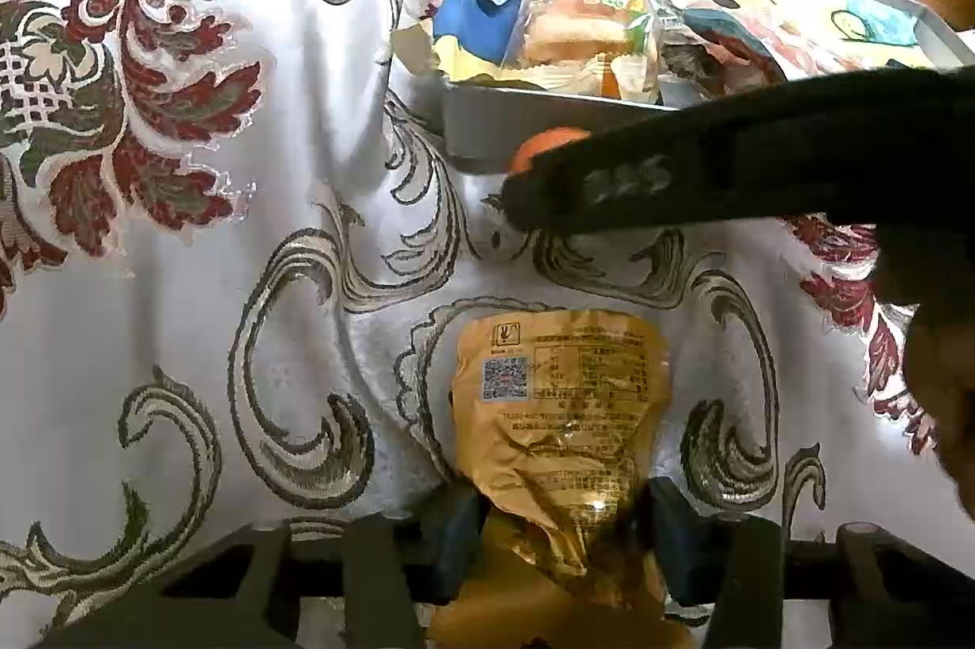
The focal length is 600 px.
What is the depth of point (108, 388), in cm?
11.6
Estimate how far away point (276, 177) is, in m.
0.164
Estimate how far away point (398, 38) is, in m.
0.184
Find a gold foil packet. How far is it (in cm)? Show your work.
Position in the image: (560, 399)
Edges: (538, 568), (571, 311)
Span in the image = √((571 − 538)² + (568 − 311)²) = 259 px
Physical span ≈ 6.2 cm
Distance from the camera = focal length × physical span ÷ span in the image = 600 × 6.2 ÷ 259 = 14.4 cm
